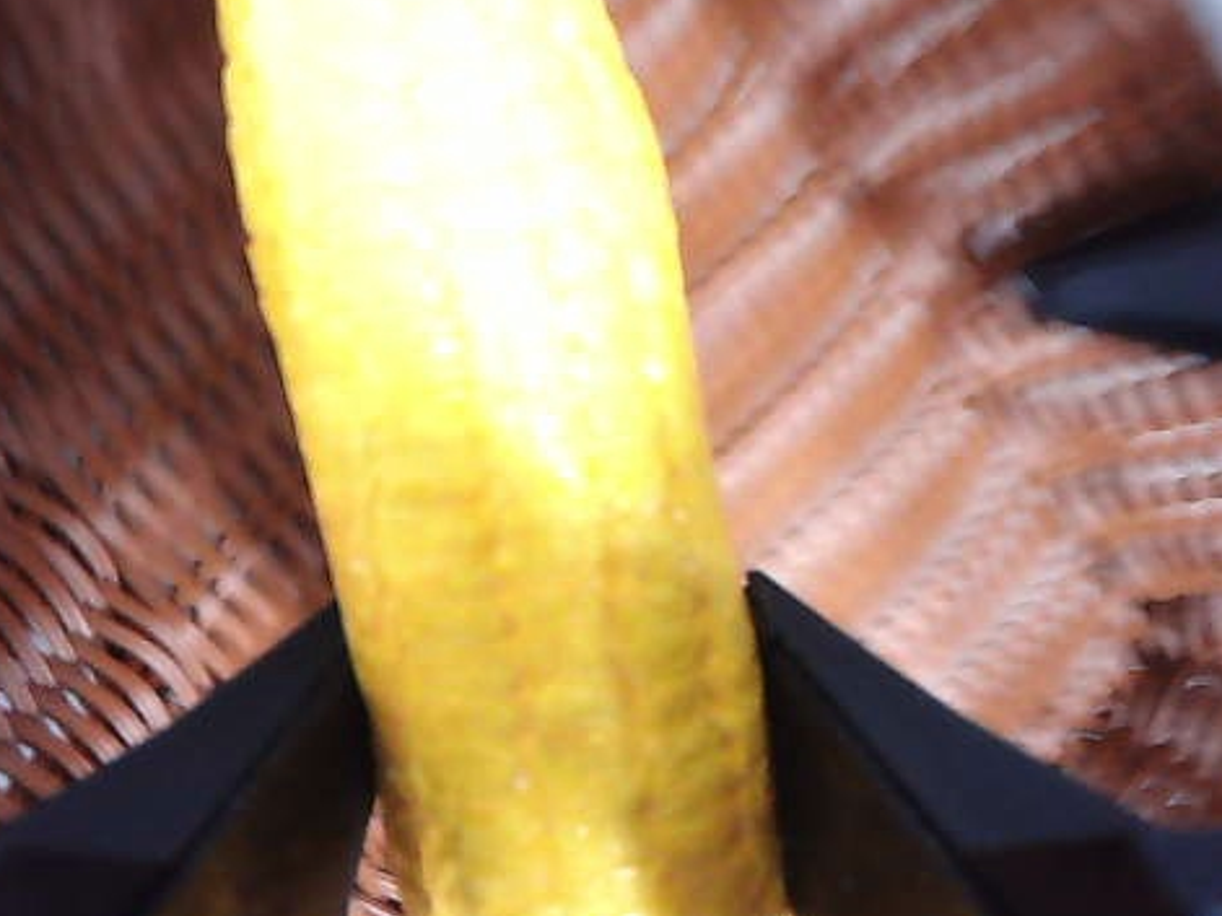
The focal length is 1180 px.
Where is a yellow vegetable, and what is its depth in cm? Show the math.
Position in the image: (494, 374)
Endpoints: (295, 419), (690, 345)
Size in pixels = sqrt((690 - 295)^2 + (419 - 345)^2) = 402 px
Real size: about 3.5 cm
Distance = focal length * real size / size in pixels = 1180 * 3.5 / 402 = 10.3 cm
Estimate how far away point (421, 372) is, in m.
0.095
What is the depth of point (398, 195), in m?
0.096
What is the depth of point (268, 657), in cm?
10.5
